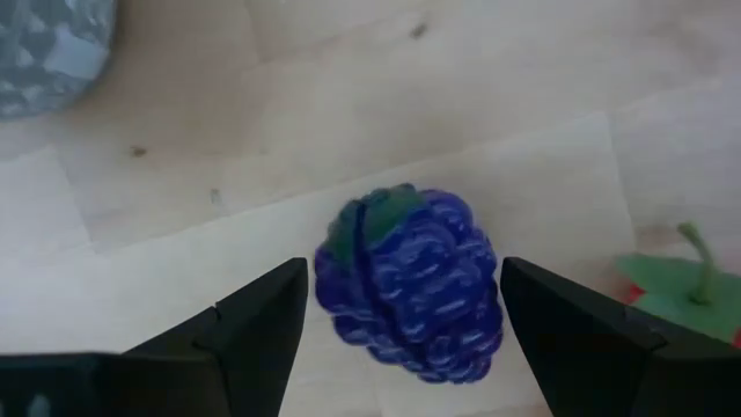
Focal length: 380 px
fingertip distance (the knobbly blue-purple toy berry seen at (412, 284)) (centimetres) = 1.9
